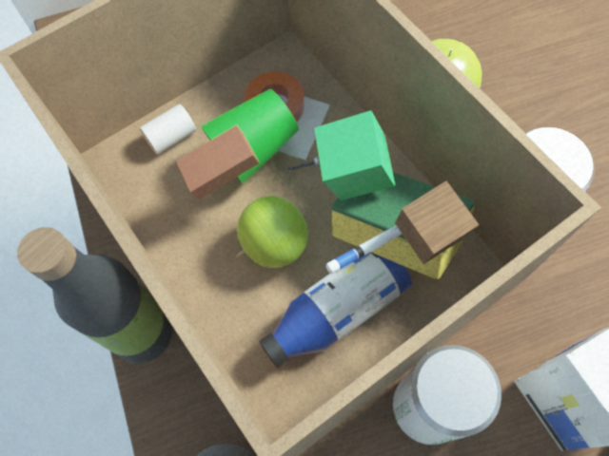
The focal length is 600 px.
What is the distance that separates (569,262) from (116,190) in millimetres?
473

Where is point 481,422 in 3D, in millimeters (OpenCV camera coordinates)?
(127, 139, 431)

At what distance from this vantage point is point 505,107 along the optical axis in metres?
0.68

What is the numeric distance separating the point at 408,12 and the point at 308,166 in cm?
24.4

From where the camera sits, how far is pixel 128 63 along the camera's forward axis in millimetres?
597

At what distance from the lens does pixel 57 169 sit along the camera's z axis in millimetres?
1711

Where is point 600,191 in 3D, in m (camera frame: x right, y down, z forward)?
(0.312, -0.039, 0.633)

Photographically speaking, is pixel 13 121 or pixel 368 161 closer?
pixel 368 161

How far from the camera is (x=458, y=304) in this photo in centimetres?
41.6

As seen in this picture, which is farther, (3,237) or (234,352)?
(3,237)

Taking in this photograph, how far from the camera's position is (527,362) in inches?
22.32

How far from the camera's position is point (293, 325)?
20.98 inches

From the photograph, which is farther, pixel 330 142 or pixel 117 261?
pixel 330 142

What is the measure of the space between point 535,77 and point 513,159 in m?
0.26

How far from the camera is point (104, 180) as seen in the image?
64.6 cm

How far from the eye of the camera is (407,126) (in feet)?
1.99

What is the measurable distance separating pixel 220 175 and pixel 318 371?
20.4cm
